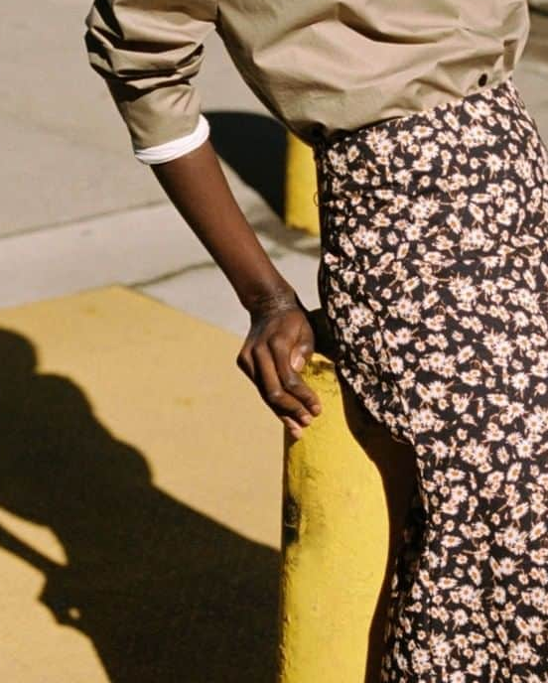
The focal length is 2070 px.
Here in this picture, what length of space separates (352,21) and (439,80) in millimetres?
137

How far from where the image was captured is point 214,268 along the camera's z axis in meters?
5.82

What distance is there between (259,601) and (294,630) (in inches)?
49.2

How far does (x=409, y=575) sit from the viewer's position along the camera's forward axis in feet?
8.61

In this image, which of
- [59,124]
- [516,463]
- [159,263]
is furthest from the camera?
[59,124]

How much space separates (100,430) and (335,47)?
8.02 feet

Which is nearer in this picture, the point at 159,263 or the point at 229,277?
the point at 229,277

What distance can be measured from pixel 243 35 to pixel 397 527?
2.20 ft

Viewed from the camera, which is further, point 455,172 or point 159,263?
point 159,263

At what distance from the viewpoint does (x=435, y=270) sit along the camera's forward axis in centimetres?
252

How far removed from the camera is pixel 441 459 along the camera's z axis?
2.52 metres

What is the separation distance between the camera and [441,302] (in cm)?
251

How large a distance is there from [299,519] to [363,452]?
14 cm

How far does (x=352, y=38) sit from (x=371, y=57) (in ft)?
0.11

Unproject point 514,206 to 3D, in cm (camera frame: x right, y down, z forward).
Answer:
(30, -17, 255)

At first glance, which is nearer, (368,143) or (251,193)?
(368,143)

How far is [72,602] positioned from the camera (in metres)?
4.03

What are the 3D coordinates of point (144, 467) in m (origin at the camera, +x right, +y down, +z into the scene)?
(-0.29, 0.28, 4.61)

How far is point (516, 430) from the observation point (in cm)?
250

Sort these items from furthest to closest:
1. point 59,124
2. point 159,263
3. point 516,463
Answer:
point 59,124
point 159,263
point 516,463

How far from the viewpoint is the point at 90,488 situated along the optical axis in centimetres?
449

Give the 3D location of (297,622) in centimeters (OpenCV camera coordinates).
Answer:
(3, 37, 278)

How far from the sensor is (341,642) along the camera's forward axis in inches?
108
